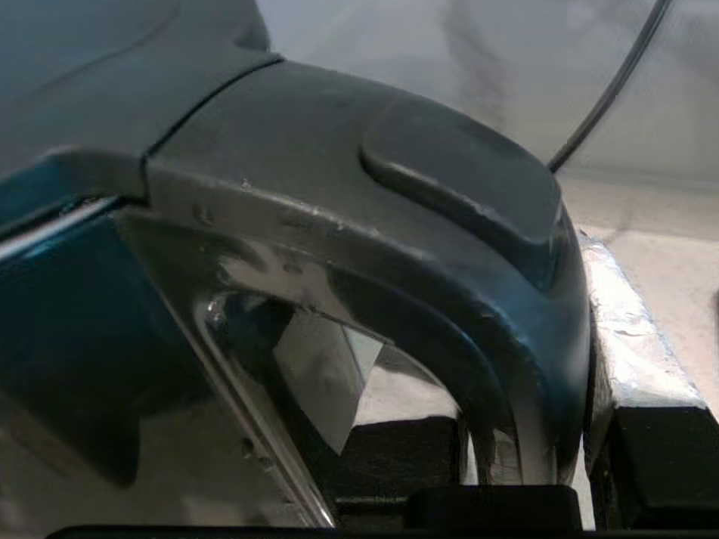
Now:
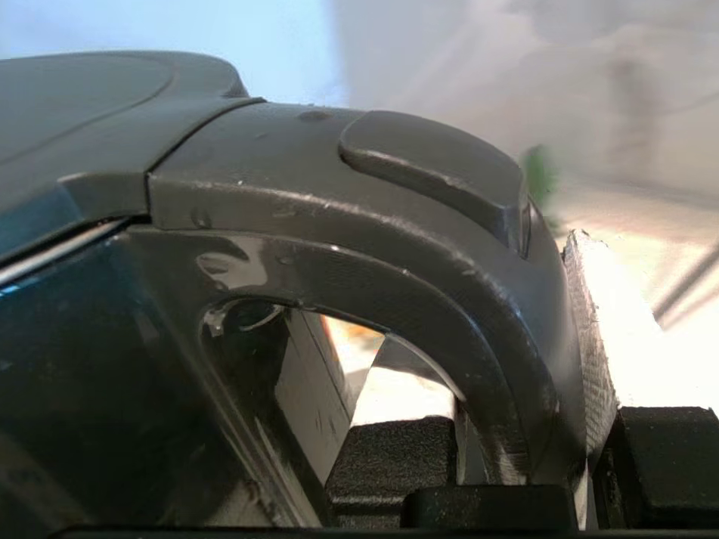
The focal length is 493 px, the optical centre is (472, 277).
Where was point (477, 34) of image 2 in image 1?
out of view
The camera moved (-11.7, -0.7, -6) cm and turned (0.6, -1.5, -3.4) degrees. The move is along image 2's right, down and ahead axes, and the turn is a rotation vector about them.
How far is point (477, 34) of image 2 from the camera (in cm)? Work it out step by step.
Same point in image 1: out of view, so can't triangulate
Depth ~ 37.5 cm
